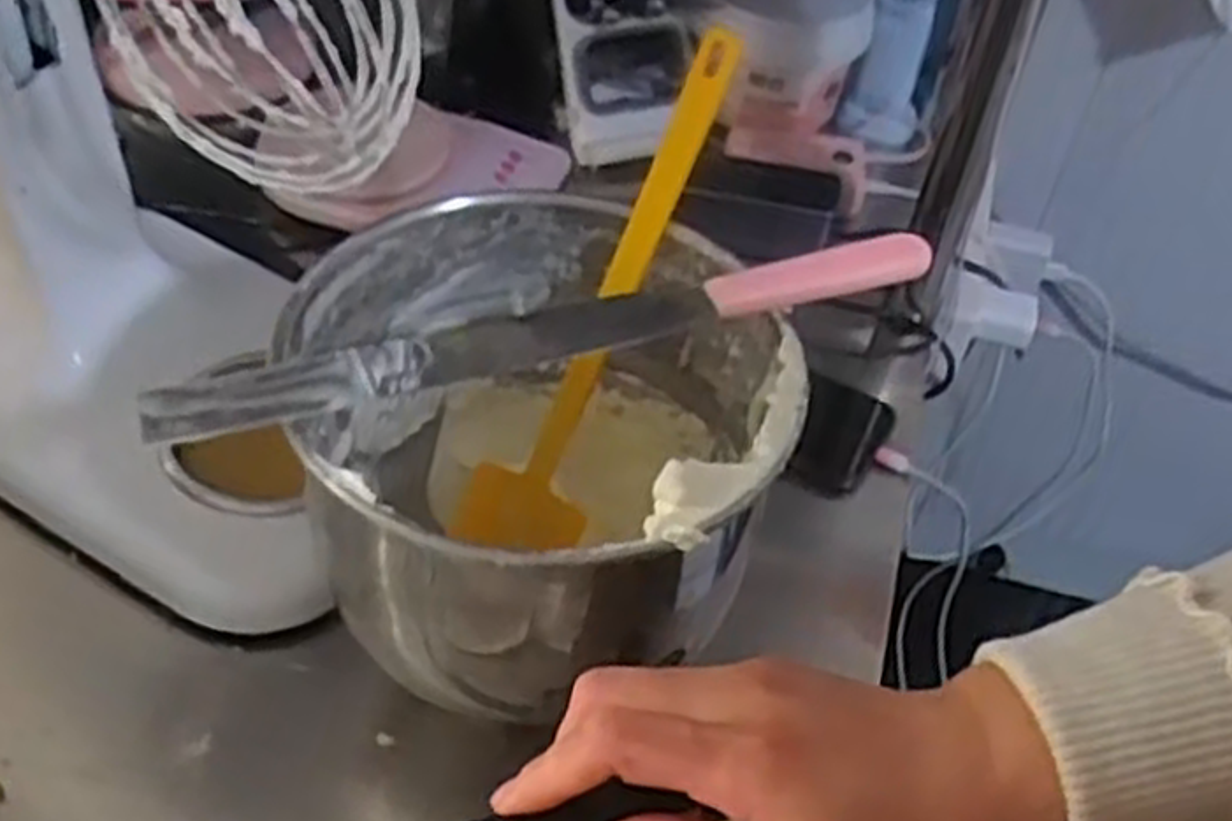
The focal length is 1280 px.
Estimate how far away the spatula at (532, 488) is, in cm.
62.4
